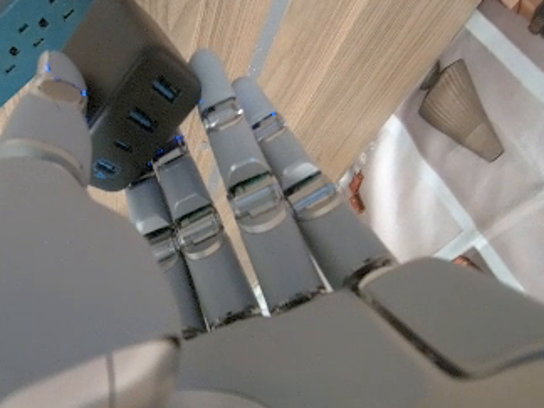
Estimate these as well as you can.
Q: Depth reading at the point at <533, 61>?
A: about 47.2 cm
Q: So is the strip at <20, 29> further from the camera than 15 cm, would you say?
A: yes
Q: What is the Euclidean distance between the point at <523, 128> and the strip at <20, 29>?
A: about 50.5 cm
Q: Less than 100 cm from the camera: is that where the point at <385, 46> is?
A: yes
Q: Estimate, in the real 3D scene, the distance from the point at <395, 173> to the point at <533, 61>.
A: about 20.1 cm
